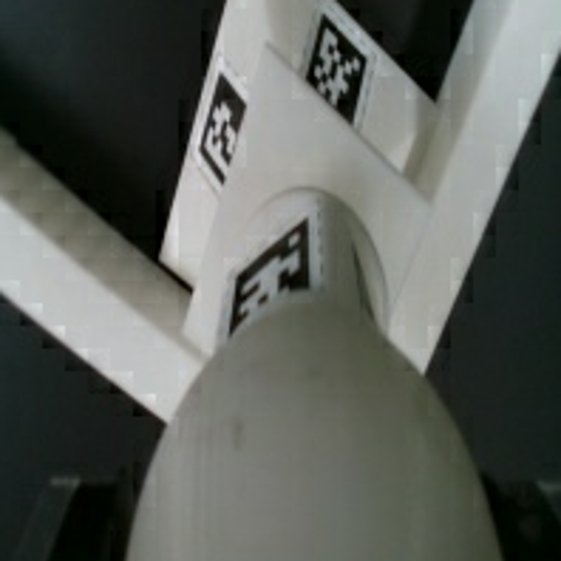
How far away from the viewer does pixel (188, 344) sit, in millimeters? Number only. 175
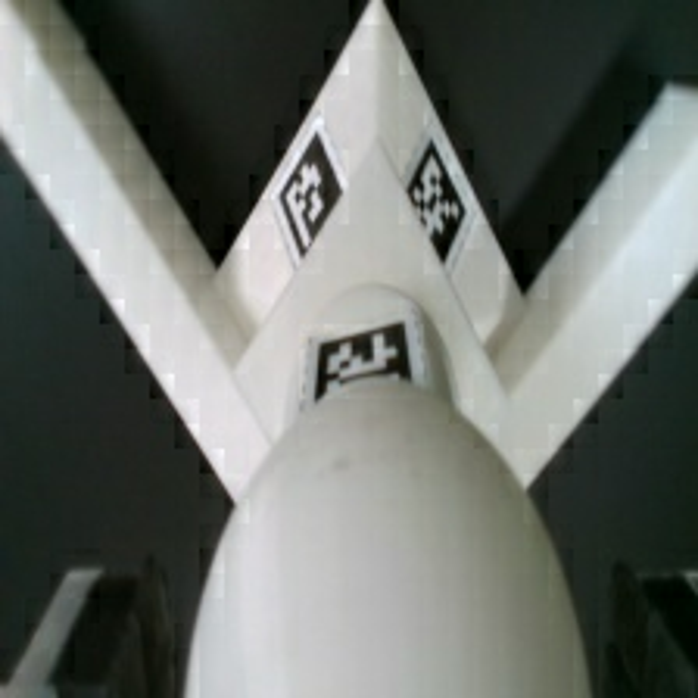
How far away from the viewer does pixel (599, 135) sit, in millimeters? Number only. 187
